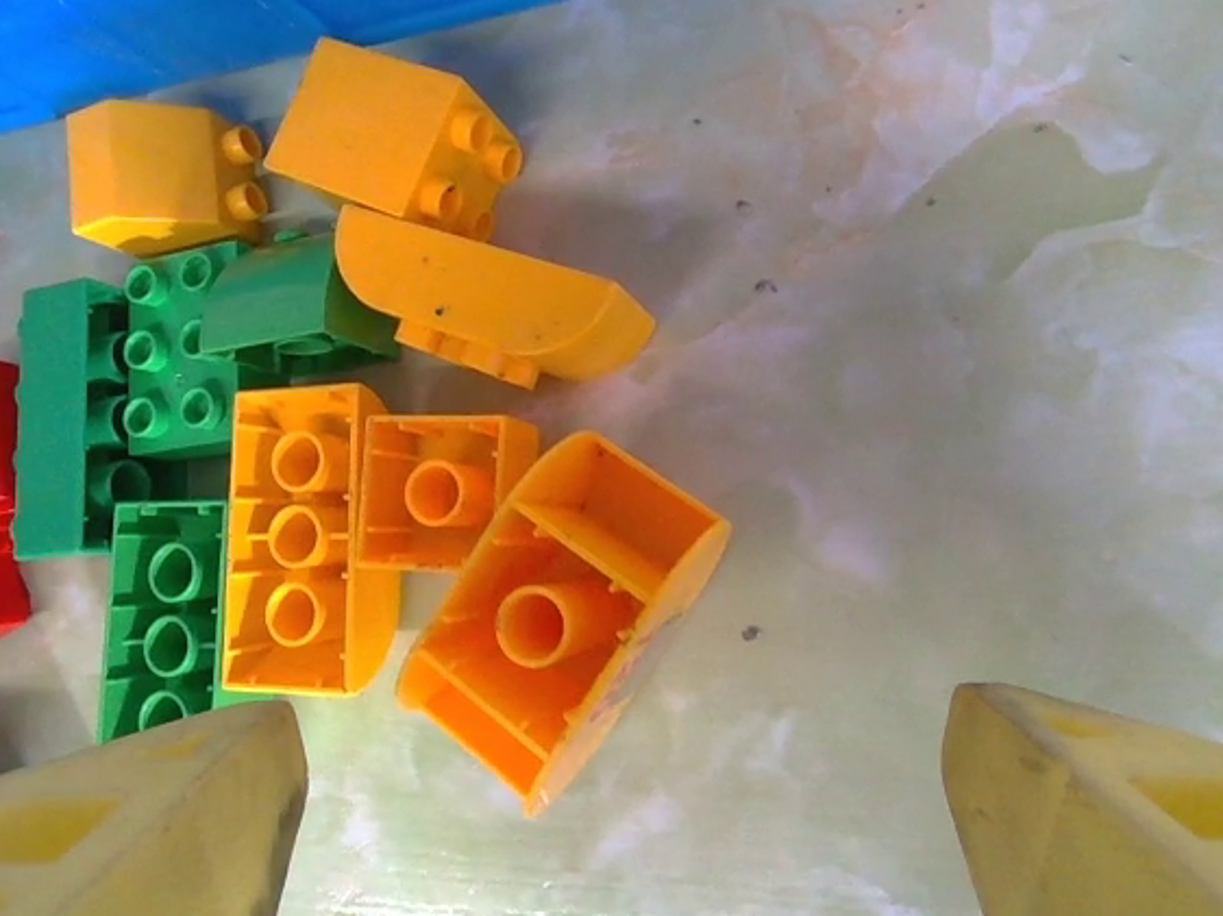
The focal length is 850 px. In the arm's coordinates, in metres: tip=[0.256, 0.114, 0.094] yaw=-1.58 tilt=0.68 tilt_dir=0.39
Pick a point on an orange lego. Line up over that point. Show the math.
Orange lego: pixel (593, 558)
Going straight down, the gripper lands at: (746, 651)
Gap right in the picture: about -0.017 m
Gap up in the picture: about 0.020 m
Picture right, in the arm's axes = (cos(yaw), sin(yaw)) = (cos(-1.58), sin(-1.58)) = (-0.009, -1.000)
Picture up, in the arm's axes = (-sin(yaw), cos(yaw)) = (1.000, -0.009)
Move = gap right * picture right + gap up * picture up = -0.017 * (-0.009, -1.000) + 0.020 * (1.000, -0.009) = (0.020, 0.017) m
Goal = tip + move = (0.256, 0.114) + (0.020, 0.017) = (0.276, 0.131) m
Length of the move = sqrt(0.020^2 + 0.017^2) = 0.026 m
Lined up to begin with (within 0.02 m)? 0.026 >= 0.02, so no
